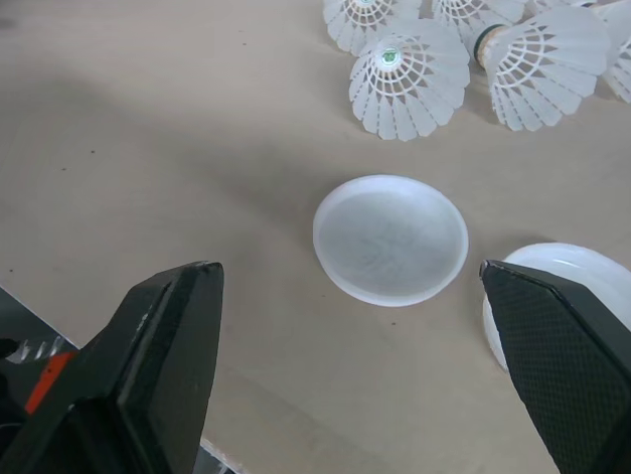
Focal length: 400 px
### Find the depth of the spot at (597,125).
203 millimeters

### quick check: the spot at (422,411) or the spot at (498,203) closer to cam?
the spot at (422,411)

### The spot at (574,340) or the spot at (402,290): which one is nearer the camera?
the spot at (574,340)

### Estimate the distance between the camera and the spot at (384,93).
228 millimeters

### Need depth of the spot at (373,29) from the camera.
268 millimeters

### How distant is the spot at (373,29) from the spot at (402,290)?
197 millimeters

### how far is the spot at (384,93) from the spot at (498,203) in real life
95 millimeters

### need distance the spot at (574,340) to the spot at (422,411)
75 millimeters

